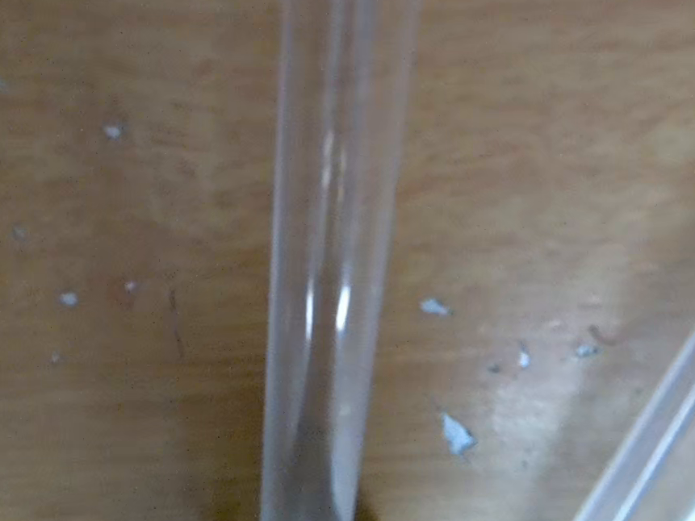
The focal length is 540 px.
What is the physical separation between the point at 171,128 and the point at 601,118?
55mm

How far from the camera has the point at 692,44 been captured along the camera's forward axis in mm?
70

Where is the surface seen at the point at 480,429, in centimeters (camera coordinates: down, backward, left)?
(2.5, -8.7, -2.0)

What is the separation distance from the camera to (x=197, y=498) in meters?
0.090

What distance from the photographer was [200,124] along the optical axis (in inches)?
2.77

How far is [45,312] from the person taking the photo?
78 millimetres

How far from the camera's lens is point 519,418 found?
8.7cm

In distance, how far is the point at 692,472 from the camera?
9.1cm

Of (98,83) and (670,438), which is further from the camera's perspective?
(670,438)

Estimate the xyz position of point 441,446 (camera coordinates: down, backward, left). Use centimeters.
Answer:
(2.7, -8.8, -1.4)

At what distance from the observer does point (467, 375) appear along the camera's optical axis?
84 mm

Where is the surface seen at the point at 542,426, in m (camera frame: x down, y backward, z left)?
(0.024, -0.087, -0.029)

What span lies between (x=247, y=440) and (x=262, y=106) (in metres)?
0.049

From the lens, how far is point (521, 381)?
0.085m

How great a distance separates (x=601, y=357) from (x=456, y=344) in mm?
21

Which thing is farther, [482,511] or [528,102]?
[482,511]

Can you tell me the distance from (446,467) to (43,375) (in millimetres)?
66

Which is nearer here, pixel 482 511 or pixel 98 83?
pixel 98 83

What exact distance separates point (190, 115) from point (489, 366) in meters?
0.054

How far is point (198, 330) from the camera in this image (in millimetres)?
80
